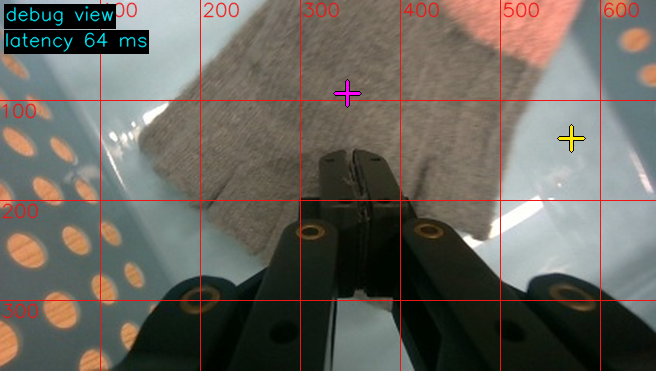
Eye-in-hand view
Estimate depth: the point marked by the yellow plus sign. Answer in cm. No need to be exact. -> around 14 centimetres
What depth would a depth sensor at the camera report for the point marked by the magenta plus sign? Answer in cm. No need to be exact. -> around 13 centimetres
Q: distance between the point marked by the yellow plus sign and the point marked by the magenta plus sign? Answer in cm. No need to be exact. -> around 10 centimetres
